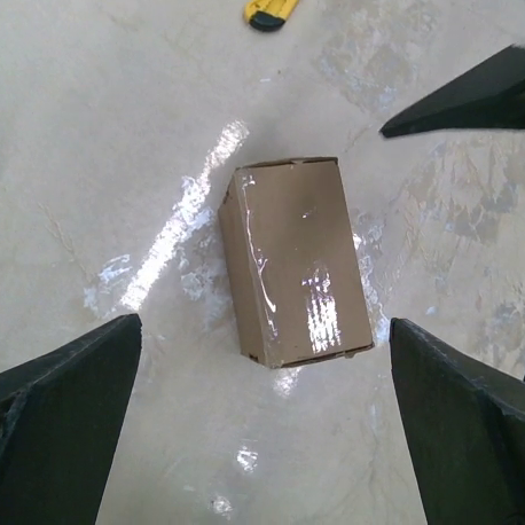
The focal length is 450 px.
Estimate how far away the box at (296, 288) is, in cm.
24.5
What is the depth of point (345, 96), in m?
0.39
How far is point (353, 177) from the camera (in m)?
0.38
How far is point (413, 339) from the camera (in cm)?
12.2
